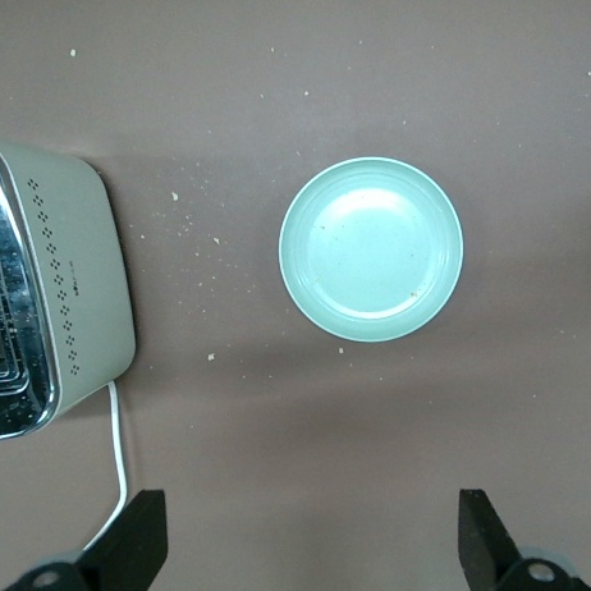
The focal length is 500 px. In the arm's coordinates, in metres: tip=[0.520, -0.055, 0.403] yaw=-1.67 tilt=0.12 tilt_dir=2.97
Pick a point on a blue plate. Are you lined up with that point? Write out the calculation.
Blue plate: pixel (371, 243)
Going straight down, the gripper lands at: (339, 294)
Offset right in the picture ≈ 0.038 m
Offset up in the picture ≈ 0.057 m
Picture right, in the arm's axes = (cos(yaw), sin(yaw)) = (cos(-1.67), sin(-1.67)) = (-0.099, -0.995)
Picture up, in the arm's axes = (-sin(yaw), cos(yaw)) = (0.995, -0.099)
Move = offset right * picture right + offset up * picture up = 0.038 * (-0.099, -0.995) + 0.057 * (0.995, -0.099) = (0.053, -0.043) m
Goal = tip + move = (0.520, -0.055) + (0.053, -0.043) = (0.573, -0.098) m
Length of the move = sqrt(0.053^2 + (-0.043)^2) = 0.068 m
Lined up (within 0.02 m)? 0.068 >= 0.02, so no
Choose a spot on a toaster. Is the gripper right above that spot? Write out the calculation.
Toaster: pixel (32, 323)
Going straight down, the gripper lands at: (339, 294)
Offset right in the picture ≈ -0.236 m
Offset up in the picture ≈ 0.013 m, after correcting for the viewing angle (in raw pixels, the point is below the landing spot)
Picture right, in the arm's axes = (cos(yaw), sin(yaw)) = (cos(-1.67), sin(-1.67)) = (-0.099, -0.995)
Picture up, in the arm's axes = (-sin(yaw), cos(yaw)) = (0.995, -0.099)
Move = offset right * picture right + offset up * picture up = -0.236 * (-0.099, -0.995) + 0.013 * (0.995, -0.099) = (0.036, 0.234) m
Goal = tip + move = (0.520, -0.055) + (0.036, 0.234) = (0.556, 0.179) m
Length of the move = sqrt(0.036^2 + 0.234^2) = 0.237 m
Lined up (within 0.02 m)? 0.237 >= 0.02, so no
